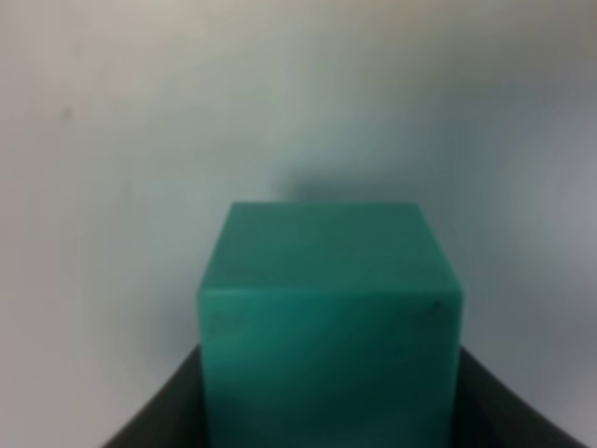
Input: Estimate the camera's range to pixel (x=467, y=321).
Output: 18.4 cm, roughly.
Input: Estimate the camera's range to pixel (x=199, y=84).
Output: 15.4 cm, roughly.
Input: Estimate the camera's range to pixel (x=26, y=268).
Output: 16.9 cm, roughly.
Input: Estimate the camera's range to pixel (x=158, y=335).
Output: 18.0 cm, roughly.
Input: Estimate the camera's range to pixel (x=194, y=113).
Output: 15.6 cm, roughly.
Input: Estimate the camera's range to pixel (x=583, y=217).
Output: 17.4 cm, roughly.
